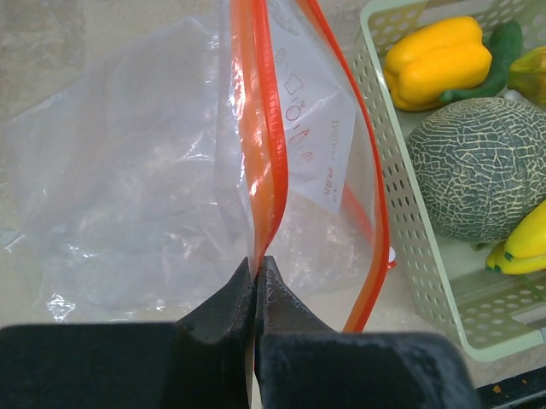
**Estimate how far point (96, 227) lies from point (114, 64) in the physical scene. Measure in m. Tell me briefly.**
The Euclidean distance from point (114, 64) to point (96, 227) measures 0.161 metres.

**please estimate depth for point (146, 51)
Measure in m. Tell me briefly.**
The range from the camera to point (146, 51) is 0.327 metres.

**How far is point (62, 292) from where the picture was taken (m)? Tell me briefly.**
The distance between the lens and point (62, 292) is 0.300 metres.

